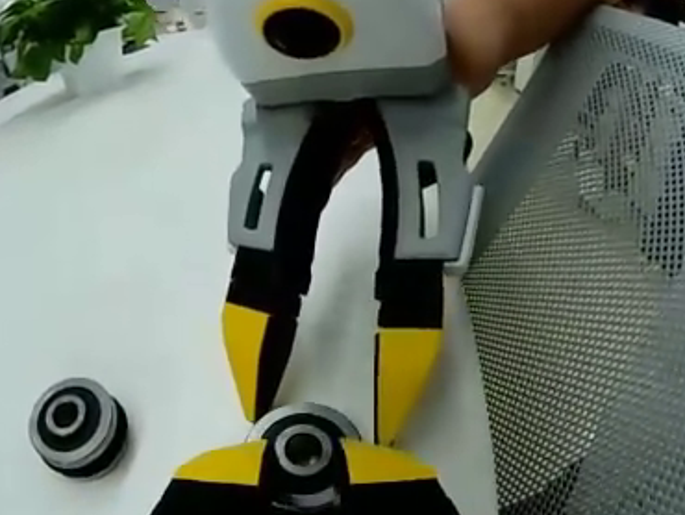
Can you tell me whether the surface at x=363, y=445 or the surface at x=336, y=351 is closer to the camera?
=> the surface at x=363, y=445
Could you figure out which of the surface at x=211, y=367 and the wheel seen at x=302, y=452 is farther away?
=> the surface at x=211, y=367
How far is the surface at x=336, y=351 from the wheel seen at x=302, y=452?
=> 6.2cm
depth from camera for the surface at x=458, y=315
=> 20.1cm
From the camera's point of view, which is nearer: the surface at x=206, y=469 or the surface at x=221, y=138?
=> the surface at x=206, y=469
